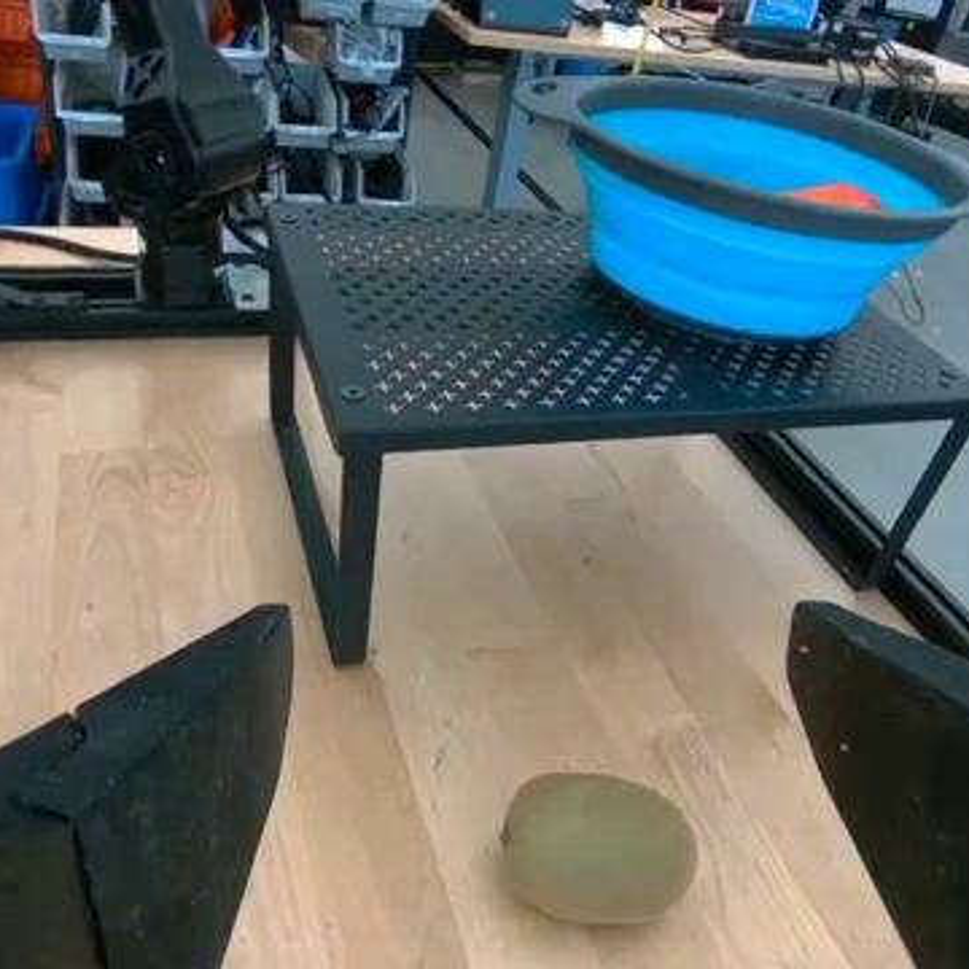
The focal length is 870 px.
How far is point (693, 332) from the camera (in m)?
0.42
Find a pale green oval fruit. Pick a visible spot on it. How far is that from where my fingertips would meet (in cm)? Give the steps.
Where the fingertips would meet: at (537, 636), depth ~ 10.9 cm
Pale green oval fruit: at (596, 835), depth ~ 30.7 cm
Forward = object depth - fingertip depth = 30.7 - 10.9 = 19.8 cm
Right of the fingertips ~ 4.0 cm
Down from the fingertips ~ 10.5 cm
Total distance = sqrt(forward**2 + right**2 + down**2) = sqrt(19.8**2 + 4.0**2 + 10.5**2) = 22.8 cm
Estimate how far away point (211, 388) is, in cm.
56.7
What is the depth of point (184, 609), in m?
0.41
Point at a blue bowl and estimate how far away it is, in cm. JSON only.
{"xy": [763, 265], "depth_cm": 36.7}
